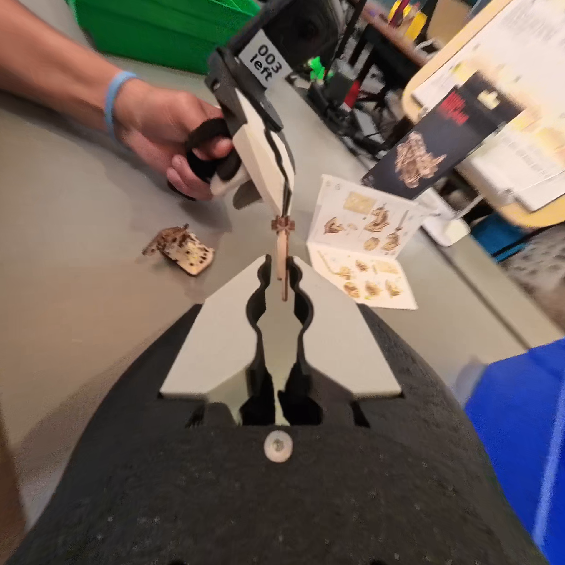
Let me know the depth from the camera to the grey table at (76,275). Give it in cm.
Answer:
The grey table at (76,275) sits about 19.4 centimeters away.
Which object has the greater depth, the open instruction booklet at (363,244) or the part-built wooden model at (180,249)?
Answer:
The open instruction booklet is deeper.
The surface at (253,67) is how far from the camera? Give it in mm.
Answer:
Estimated at 212 millimeters.
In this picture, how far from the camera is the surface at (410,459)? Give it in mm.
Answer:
That's 47 millimeters.
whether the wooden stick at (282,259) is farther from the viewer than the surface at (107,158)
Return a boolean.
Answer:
false
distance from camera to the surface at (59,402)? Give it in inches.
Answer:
It's 6.0 inches away.
